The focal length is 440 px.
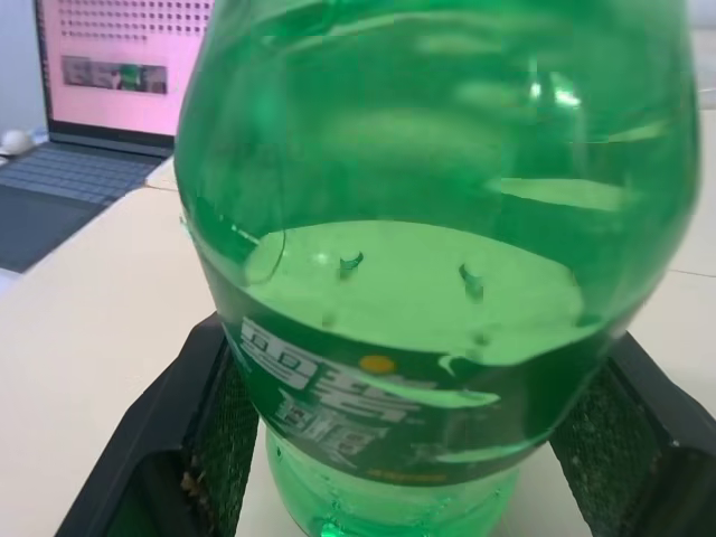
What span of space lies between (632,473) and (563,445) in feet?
0.05

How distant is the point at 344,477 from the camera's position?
69mm

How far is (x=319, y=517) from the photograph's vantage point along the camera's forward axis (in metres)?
0.09

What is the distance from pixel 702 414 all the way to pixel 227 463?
0.228 ft

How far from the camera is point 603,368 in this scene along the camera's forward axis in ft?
0.23

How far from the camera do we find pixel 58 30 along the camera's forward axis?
0.64 meters

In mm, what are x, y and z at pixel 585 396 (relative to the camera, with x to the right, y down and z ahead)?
(38, 21, 72)

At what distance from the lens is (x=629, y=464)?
0.06 meters

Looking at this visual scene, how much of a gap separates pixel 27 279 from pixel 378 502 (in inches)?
8.80

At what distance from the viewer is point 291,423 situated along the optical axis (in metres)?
0.06

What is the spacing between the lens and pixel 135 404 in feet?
0.21

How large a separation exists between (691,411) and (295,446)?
0.06 metres

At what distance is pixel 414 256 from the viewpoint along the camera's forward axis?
60 mm

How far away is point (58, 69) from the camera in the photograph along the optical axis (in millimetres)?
674

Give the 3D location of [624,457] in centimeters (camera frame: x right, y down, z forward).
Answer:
(3.9, 2.7, 6.4)

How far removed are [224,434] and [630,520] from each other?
0.198 feet

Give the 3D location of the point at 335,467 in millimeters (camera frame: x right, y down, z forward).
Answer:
(-3, 30, 67)
